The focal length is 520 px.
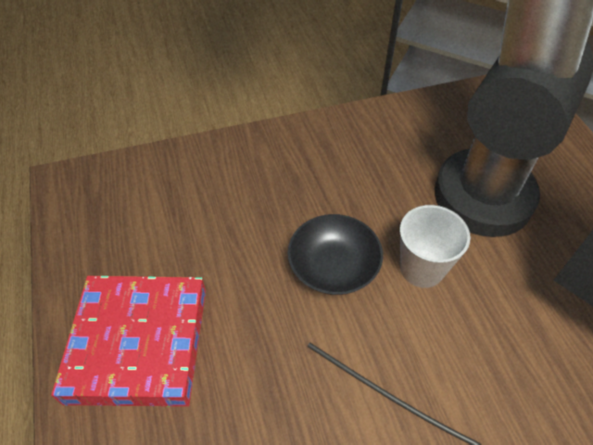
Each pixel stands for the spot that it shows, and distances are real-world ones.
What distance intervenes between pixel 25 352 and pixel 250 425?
100.2cm

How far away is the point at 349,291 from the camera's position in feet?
1.968

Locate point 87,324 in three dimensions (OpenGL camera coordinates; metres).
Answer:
(-0.225, -0.110, -0.574)

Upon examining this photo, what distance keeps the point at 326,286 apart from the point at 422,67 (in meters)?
1.022

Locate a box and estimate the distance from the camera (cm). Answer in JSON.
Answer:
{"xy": [132, 342], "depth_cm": 56.1}

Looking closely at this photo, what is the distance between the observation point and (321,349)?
58.3 centimetres

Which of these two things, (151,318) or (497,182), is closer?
(151,318)

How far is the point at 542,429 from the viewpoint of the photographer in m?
0.535

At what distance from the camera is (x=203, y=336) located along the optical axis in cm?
59.9

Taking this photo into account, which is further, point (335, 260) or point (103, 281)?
point (335, 260)

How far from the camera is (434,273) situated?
59.2cm

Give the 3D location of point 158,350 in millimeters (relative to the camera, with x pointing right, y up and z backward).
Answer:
(-144, -135, -555)

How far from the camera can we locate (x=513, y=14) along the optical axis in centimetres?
49.0

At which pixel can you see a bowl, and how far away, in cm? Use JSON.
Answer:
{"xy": [335, 254], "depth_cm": 66.0}

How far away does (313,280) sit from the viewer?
2.078 feet

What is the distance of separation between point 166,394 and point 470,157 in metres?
0.449

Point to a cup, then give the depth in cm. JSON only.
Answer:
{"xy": [431, 242], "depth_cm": 64.9}

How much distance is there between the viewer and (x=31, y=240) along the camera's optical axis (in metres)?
0.679

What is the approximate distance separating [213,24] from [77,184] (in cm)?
160.2

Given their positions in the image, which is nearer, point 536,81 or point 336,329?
point 536,81
